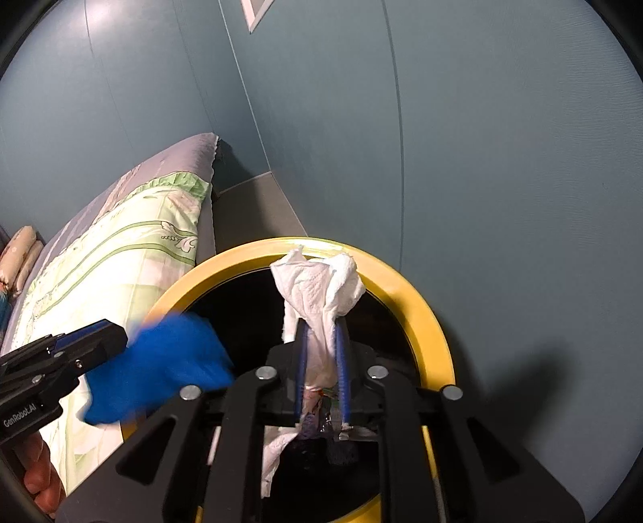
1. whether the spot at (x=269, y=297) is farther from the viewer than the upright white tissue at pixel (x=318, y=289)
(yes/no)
yes
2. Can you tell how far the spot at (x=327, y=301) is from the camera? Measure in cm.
approximately 11.7 cm
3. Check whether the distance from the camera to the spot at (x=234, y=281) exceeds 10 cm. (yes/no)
yes
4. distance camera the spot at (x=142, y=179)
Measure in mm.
approximately 826 mm
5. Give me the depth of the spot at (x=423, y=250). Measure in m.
approximately 0.239 m
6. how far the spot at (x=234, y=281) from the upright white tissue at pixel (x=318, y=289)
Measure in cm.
approximately 12.8 cm
